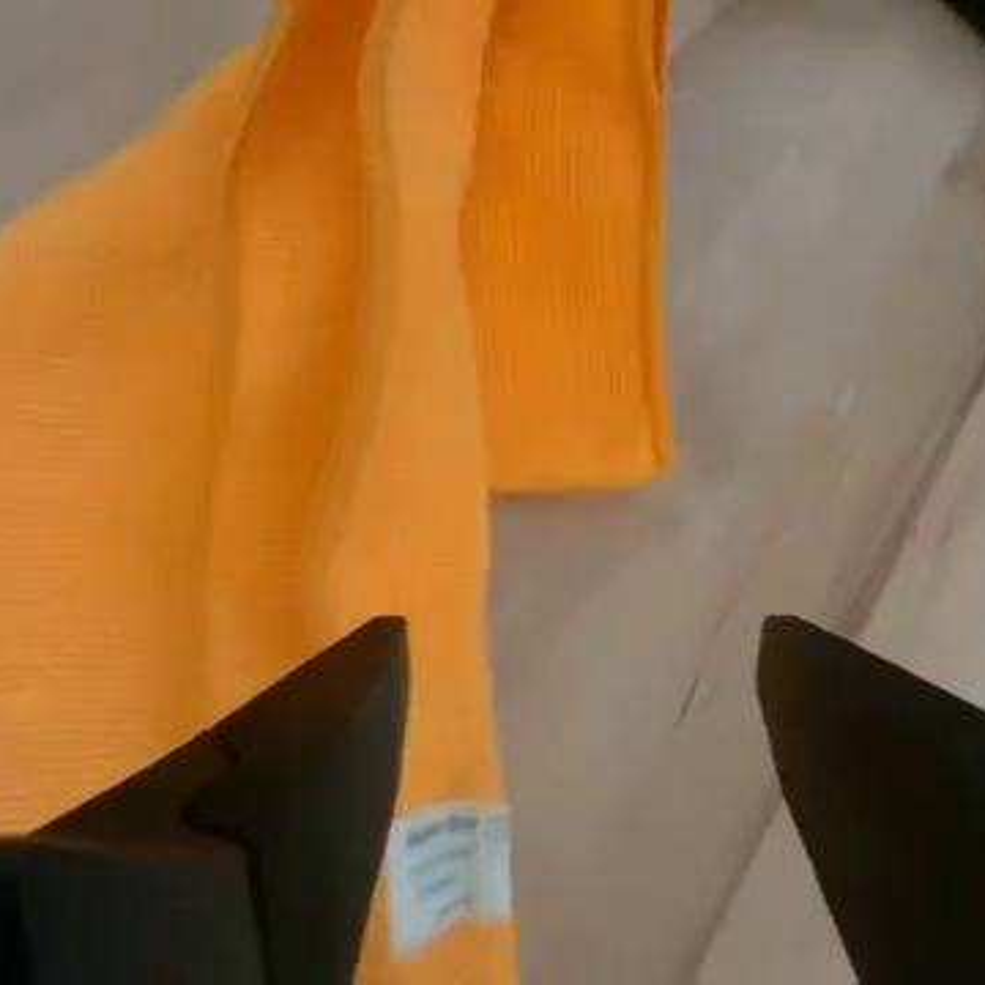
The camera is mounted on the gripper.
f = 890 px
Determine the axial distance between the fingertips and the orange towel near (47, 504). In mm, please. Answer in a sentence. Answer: The approach depth from the fingertips to the orange towel near (47, 504) is about 65 mm.
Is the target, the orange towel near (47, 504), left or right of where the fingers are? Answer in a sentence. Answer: With the gripper as reference, the orange towel near (47, 504) sits to the left.
